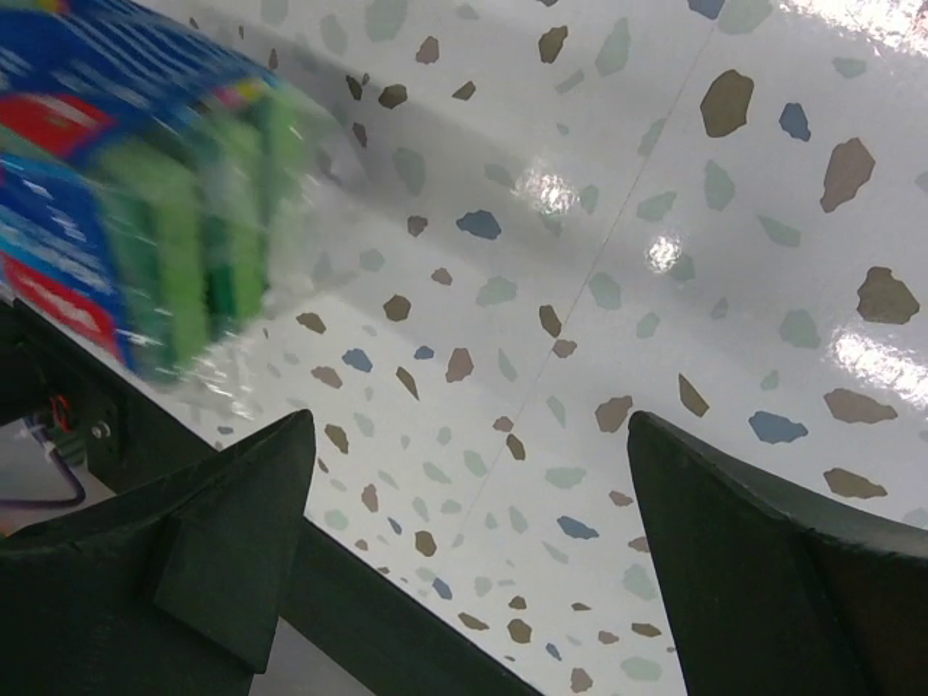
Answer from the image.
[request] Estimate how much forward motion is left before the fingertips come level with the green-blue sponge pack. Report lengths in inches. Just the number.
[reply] 2
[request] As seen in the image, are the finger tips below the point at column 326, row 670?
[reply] no
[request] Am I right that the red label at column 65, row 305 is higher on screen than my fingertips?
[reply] yes
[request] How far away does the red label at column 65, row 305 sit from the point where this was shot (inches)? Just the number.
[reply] 6
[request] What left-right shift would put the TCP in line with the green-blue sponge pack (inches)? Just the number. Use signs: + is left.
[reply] 3
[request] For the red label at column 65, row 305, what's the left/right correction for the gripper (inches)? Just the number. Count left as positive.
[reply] 4
